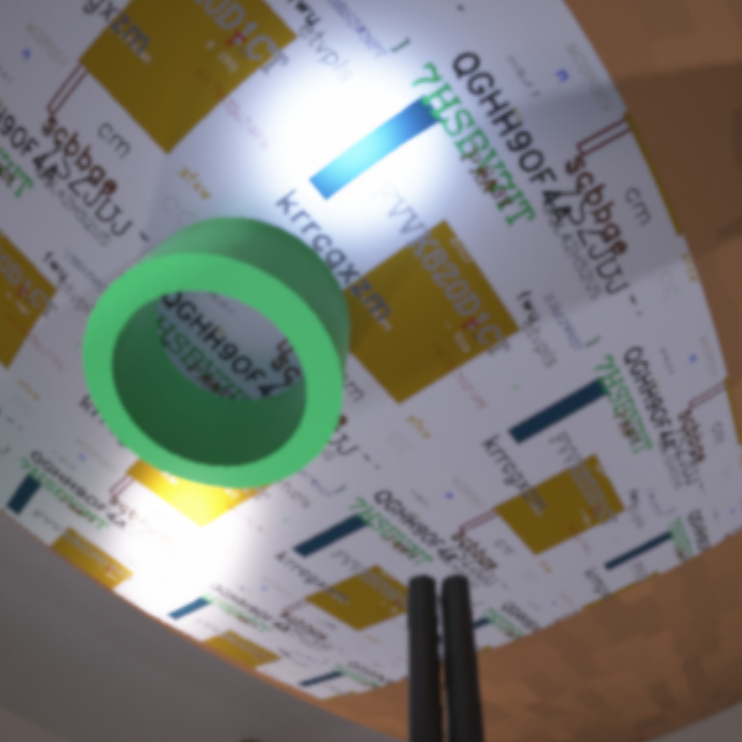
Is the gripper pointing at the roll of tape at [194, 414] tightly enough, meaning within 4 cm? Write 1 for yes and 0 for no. 0
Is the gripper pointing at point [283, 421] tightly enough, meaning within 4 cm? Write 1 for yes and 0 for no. 0
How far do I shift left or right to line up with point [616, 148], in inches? right by 3.0 in
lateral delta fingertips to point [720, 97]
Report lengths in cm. right by 12.3 cm
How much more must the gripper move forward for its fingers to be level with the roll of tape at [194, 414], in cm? 9.9 cm
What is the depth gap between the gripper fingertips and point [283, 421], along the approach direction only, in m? 0.092 m
